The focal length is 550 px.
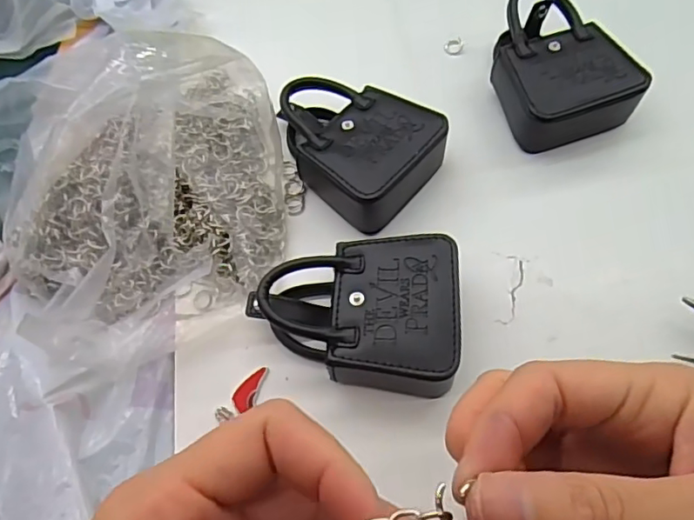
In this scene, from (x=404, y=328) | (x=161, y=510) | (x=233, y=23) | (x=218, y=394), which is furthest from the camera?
(x=233, y=23)

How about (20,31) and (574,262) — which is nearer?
(574,262)

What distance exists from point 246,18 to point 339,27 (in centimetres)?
6.9

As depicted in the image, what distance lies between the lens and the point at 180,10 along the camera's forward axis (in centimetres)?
41.3

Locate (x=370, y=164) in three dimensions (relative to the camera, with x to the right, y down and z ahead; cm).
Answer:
(1.3, -5.3, 30.4)

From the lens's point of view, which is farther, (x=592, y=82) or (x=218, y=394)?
(x=592, y=82)

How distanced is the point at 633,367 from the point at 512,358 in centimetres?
14.0

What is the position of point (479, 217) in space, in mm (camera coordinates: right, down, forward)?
(78, -25, 327)

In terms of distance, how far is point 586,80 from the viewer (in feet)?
1.056

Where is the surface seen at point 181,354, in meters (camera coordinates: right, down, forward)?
(-0.090, 0.051, 0.299)

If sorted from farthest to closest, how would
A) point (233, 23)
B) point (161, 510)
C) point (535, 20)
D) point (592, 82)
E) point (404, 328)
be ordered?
point (233, 23), point (535, 20), point (592, 82), point (404, 328), point (161, 510)

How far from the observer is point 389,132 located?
1.036 feet

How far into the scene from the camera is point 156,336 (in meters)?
0.303

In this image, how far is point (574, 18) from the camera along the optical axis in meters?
0.346

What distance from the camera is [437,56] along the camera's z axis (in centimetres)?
39.2

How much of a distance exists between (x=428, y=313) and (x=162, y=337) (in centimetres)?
14.8

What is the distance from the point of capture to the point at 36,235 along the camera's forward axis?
0.315 metres

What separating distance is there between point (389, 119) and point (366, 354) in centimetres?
14.2

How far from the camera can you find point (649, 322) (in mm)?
291

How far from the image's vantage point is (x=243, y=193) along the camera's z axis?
0.328 m

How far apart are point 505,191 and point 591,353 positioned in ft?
0.354

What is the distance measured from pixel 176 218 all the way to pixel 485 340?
18.8 cm

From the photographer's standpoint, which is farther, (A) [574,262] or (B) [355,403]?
(A) [574,262]
